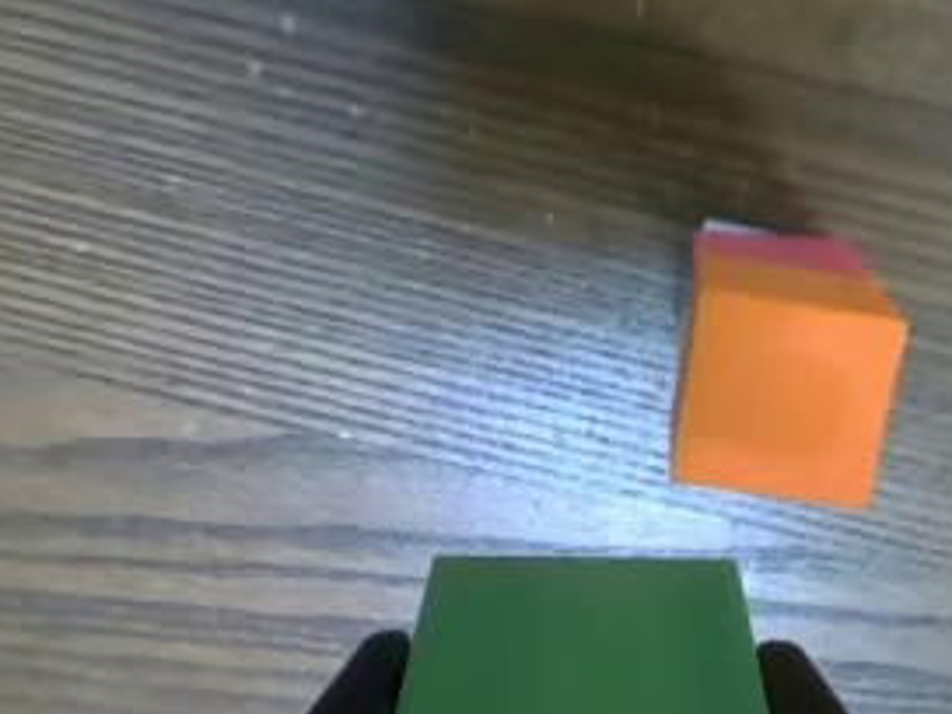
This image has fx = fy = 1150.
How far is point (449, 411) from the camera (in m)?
0.231
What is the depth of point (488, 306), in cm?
22.5
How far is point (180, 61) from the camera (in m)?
0.218
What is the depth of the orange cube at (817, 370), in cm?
15.9
